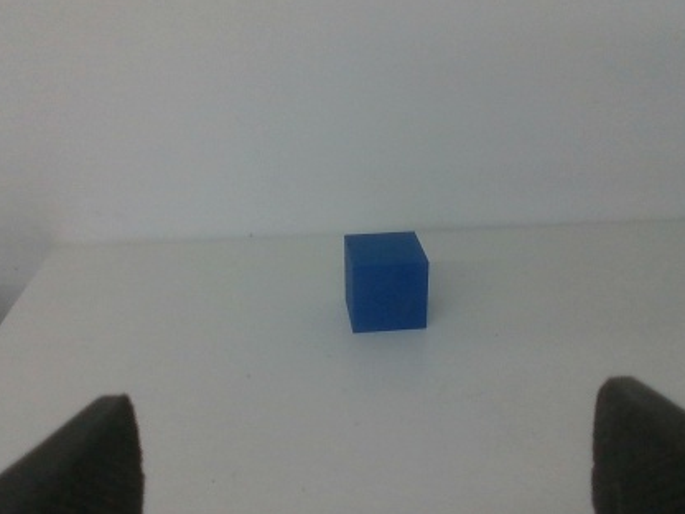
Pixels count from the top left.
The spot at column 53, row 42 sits 588 millimetres from the camera.
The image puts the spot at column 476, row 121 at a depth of 623 millimetres.
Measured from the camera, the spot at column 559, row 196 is 653 millimetres away.
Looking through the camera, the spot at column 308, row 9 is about 581 millimetres away.
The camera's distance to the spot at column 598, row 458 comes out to 115 millimetres.
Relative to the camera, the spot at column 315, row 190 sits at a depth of 646 millimetres.
